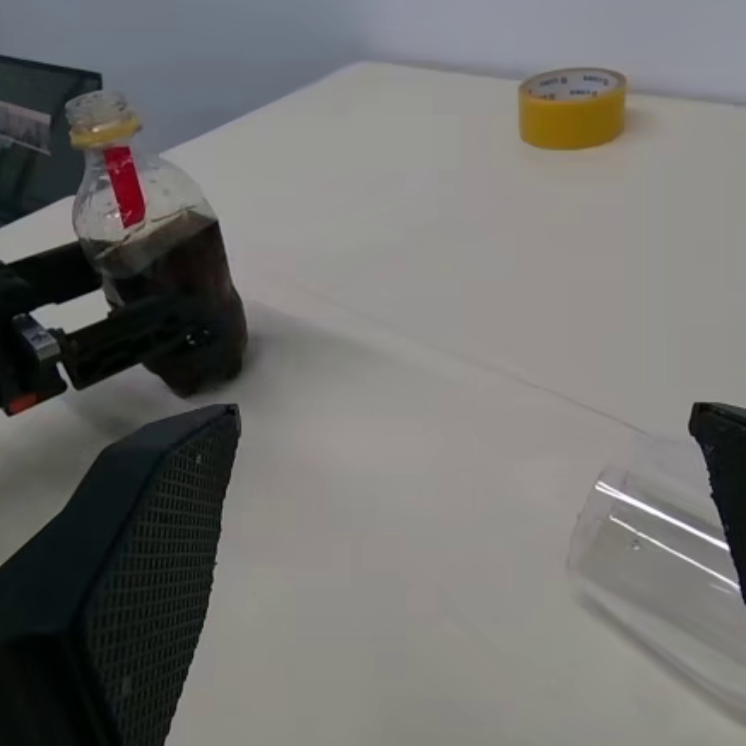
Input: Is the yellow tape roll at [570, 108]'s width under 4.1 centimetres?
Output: nope
